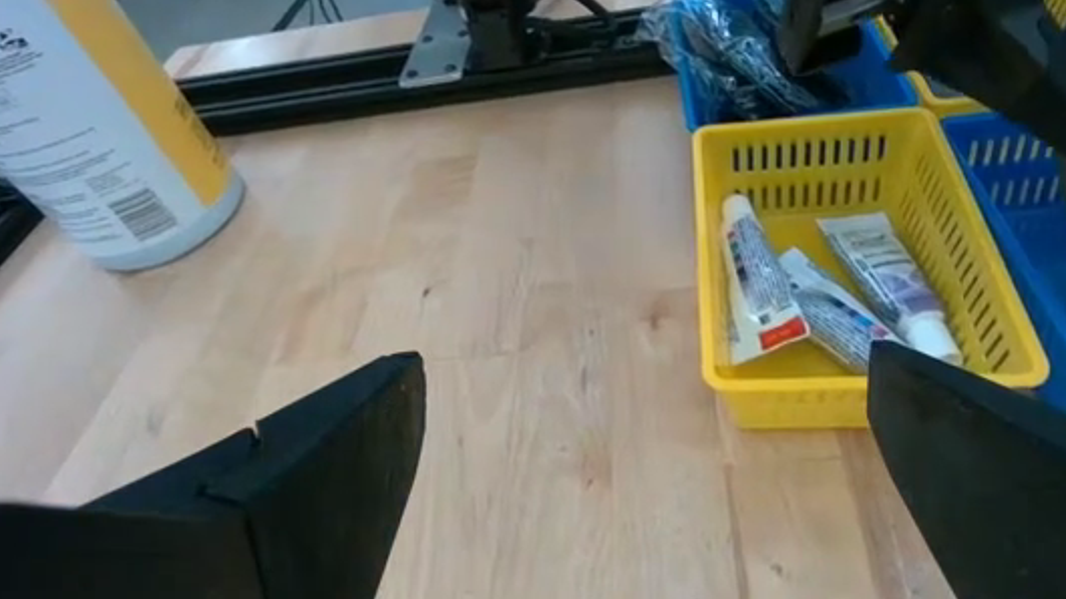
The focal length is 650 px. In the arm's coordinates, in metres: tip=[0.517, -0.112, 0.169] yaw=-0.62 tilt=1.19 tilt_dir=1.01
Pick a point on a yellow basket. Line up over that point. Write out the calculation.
Yellow basket: at (851, 163)
Where the gripper would land: below the picture
Gap right in the picture ≈ 0.107 m
Gap up in the picture ≈ 0.203 m
Picture right, in the arm's axes = (cos(yaw), sin(yaw)) = (cos(-0.62), sin(-0.62)) = (0.814, -0.581)
Picture up, in the arm's axes = (-sin(yaw), cos(yaw)) = (0.581, 0.814)
Move = gap right × picture right + gap up × picture up = 0.107 × (0.814, -0.581) + 0.203 × (0.581, 0.814) = (0.205, 0.103) m
New position = tip + move = (0.517, -0.112) + (0.205, 0.103) = (0.722, -0.009) m
Distance to move = √(0.205² + 0.103²) = 0.229 m
Lined up before the move (within 0.02 m)? 0.229 ≥ 0.02, so no
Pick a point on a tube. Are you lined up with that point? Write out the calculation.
Tube: at (861, 236)
Where the gripper would land: below the picture
Gap right in the picture ≈ 0.106 m
Gap up in the picture ≈ 0.174 m
Picture right, in the arm's axes = (cos(yaw), sin(yaw)) = (cos(-0.62), sin(-0.62)) = (0.814, -0.581)
Picture up, in the arm's axes = (-sin(yaw), cos(yaw)) = (0.581, 0.814)
Move = gap right × picture right + gap up × picture up = 0.106 × (0.814, -0.581) + 0.174 × (0.581, 0.814) = (0.187, 0.080) m
New position = tip + move = (0.517, -0.112) + (0.187, 0.080) = (0.704, -0.032) m
Distance to move = √(0.187² + 0.080²) = 0.203 m
Lined up (within 0.02 m)? 0.203 ≥ 0.02, so no
